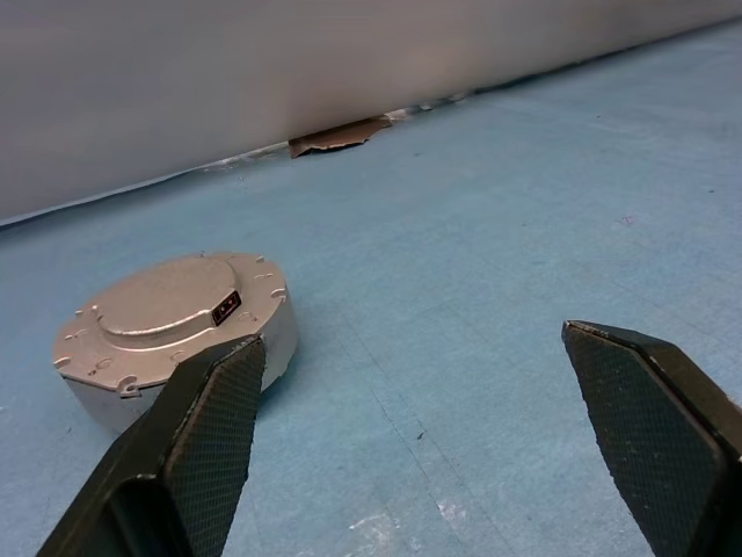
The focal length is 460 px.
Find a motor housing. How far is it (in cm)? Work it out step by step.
Location: (274, 341)
Edge pixels: (58, 374), (291, 302)
Size in pixels = √((291 - 58)² + (374 - 302)²) = 244 px
Real size ≈ 9.0 cm
Depth = focal length × real size / size in pixels = 460 × 9.0 / 244 = 17.0 cm
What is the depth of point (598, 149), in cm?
37.6
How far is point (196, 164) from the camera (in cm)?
44.9
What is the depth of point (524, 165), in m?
0.369
